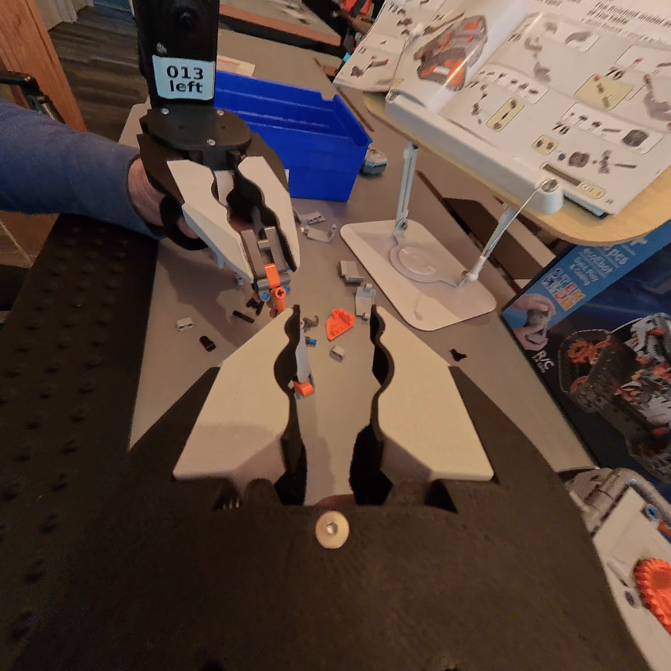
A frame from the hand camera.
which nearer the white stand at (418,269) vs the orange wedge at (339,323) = the orange wedge
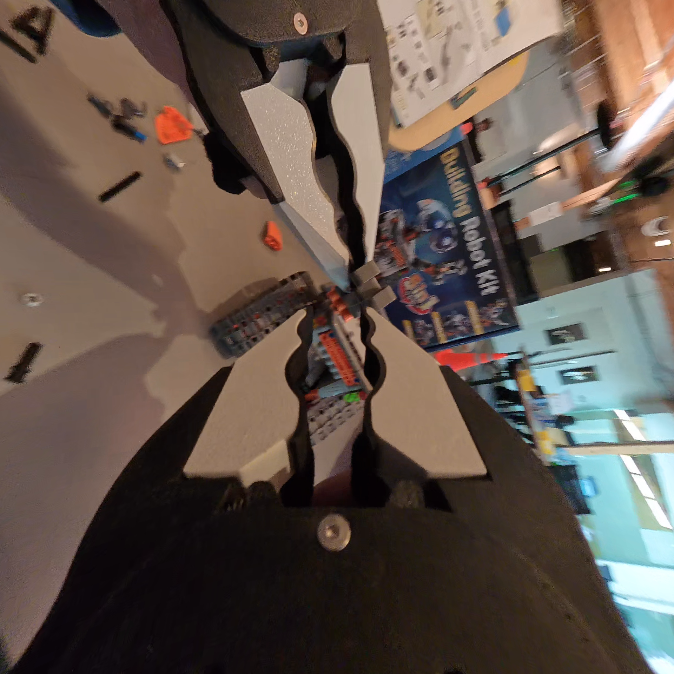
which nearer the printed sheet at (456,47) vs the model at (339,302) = the model
